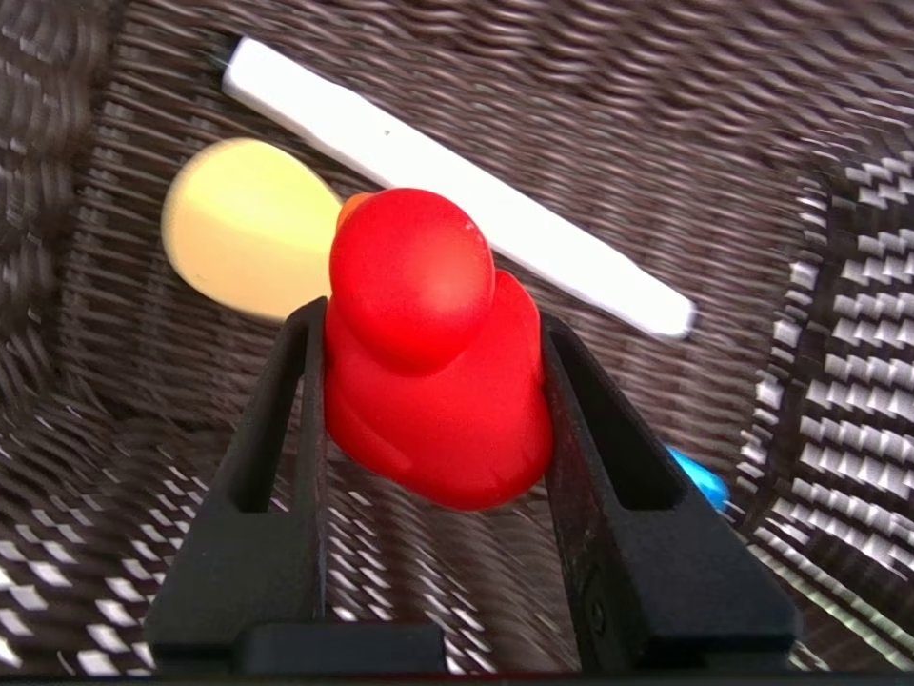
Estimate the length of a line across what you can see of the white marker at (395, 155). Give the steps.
True size ≈ 14.9 cm
Opposite edges: (230, 59), (690, 326)
Size in pixels = √((690 − 230)² + (326 − 59)²) = 532 px
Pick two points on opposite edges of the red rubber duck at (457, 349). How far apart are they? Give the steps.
True size ≈ 4.2 cm
Opposite edges: (326, 349), (540, 349)
Size in pixels = 540 − 326 = 214 px
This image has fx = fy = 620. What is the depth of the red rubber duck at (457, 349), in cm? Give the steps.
Depth = focal length × true size / size in pixels = 620 × 4.2 / 214 = 12.2 cm
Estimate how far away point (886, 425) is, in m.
0.184
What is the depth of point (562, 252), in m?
0.174
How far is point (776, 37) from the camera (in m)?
0.148
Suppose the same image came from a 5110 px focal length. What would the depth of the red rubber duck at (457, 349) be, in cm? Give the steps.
Depth = focal length × true size / size in pixels = 5110 × 4.2 / 214 = 100.3 cm
